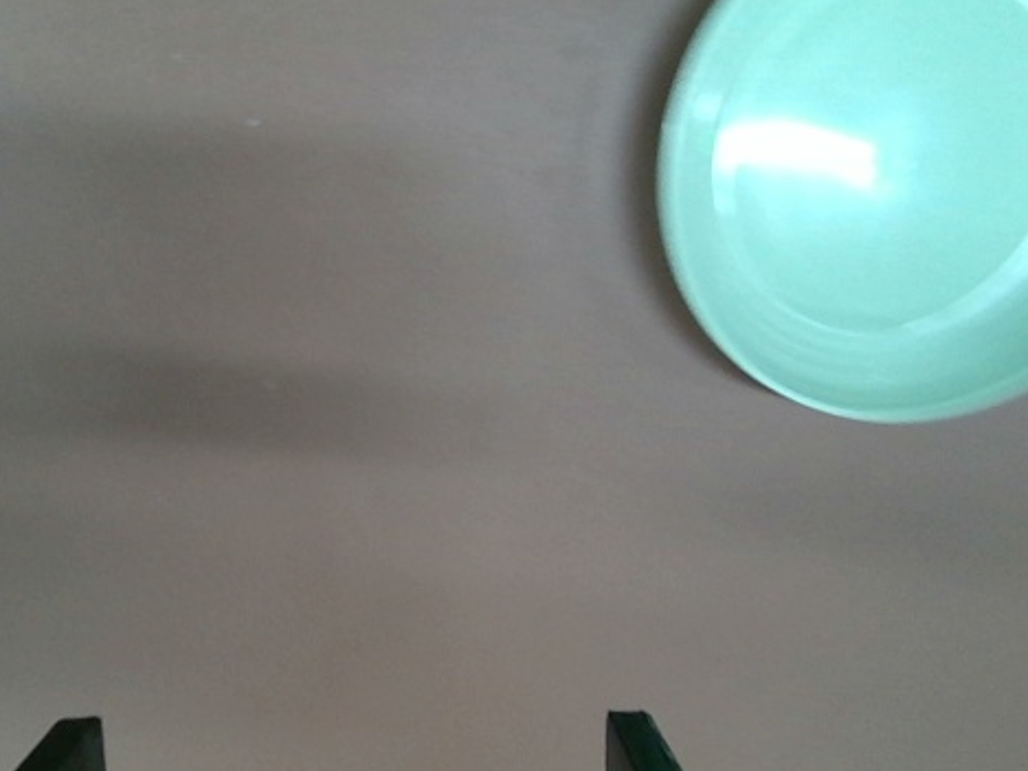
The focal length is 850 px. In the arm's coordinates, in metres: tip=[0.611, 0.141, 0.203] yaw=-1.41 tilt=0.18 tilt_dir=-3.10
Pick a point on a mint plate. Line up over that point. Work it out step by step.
Mint plate: pixel (901, 176)
Where the gripper would land: (391, 416)
Error right in the picture ≈ 0.201 m
Error up in the picture ≈ 0.096 m
Picture right, in the arm's axes = (cos(yaw), sin(yaw)) = (cos(-1.41), sin(-1.41)) = (0.160, -0.987)
Picture up, in the arm's axes = (-sin(yaw), cos(yaw)) = (0.987, 0.160)
Move = error right × picture right + error up × picture up = 0.201 × (0.160, -0.987) + 0.096 × (0.987, 0.160) = (0.127, -0.183) m
Goal = tip + move = (0.611, 0.141) + (0.127, -0.183) = (0.738, -0.042) m
Length of the move = √(0.127² + (-0.183)²) = 0.223 m
Lined up before moving (within 0.02 m)? 0.223 ≥ 0.02, so no
